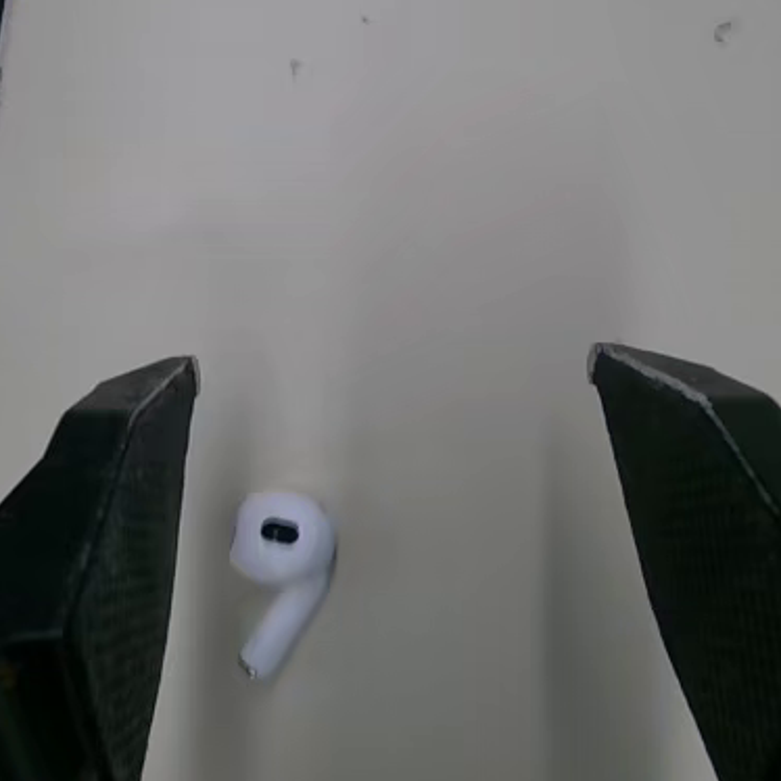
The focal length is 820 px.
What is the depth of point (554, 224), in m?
0.146
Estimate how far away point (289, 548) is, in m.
0.137
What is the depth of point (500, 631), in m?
0.140
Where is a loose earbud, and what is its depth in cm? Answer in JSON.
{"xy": [278, 569], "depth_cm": 13.7}
